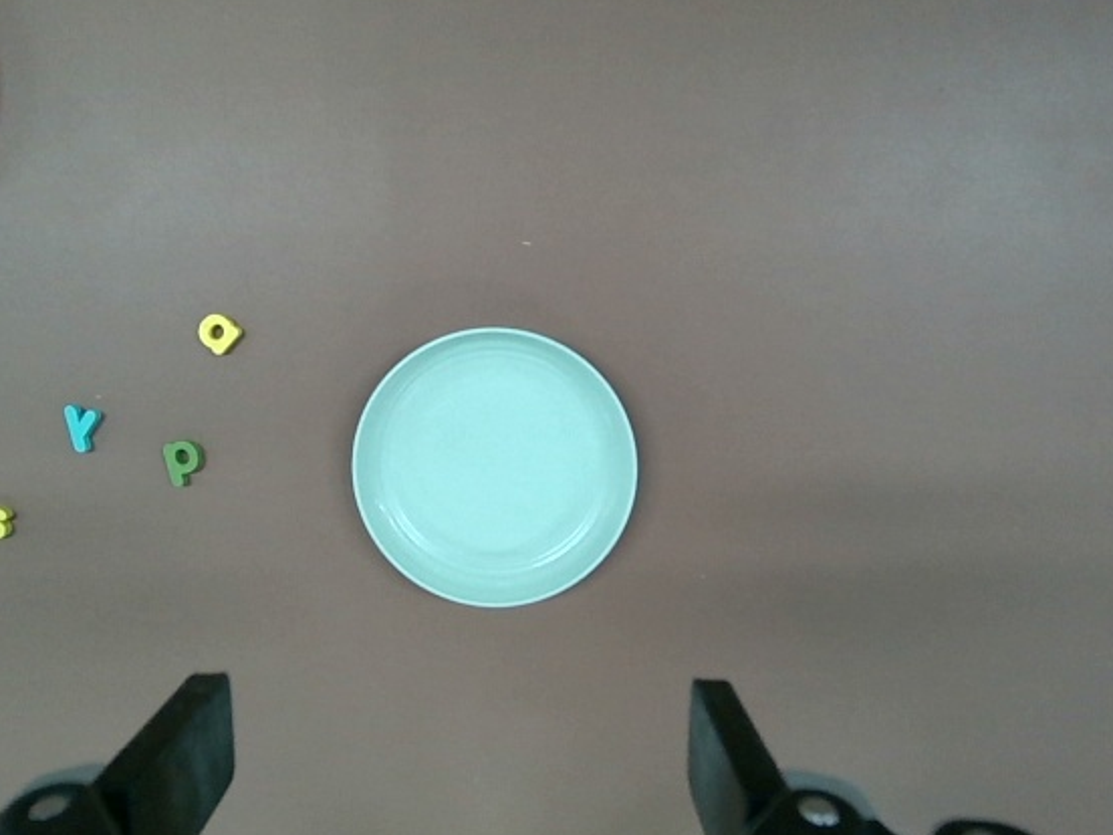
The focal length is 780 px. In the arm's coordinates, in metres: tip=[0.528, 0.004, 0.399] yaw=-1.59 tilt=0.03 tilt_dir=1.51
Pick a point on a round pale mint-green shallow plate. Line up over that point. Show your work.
Round pale mint-green shallow plate: pixel (495, 448)
Where the gripper would land: (515, 432)
Gap right in the picture ≈ -0.015 m
Gap up in the picture ≈ -0.012 m
Picture right, in the arm's axes = (cos(yaw), sin(yaw)) = (cos(-1.59), sin(-1.59)) = (-0.019, -1.000)
Picture up, in the arm's axes = (-sin(yaw), cos(yaw)) = (1.000, -0.019)
Move = gap right × picture right + gap up × picture up = -0.015 × (-0.019, -1.000) + (-0.012) × (1.000, -0.019) = (-0.012, 0.015) m
New position = tip + move = (0.528, 0.004) + (-0.012, 0.015) = (0.516, 0.019) m
Length of the move = √((-0.012)² + 0.015²) = 0.019 m
Lined up before the move (within 0.02 m)? 0.019 < 0.02, so yes
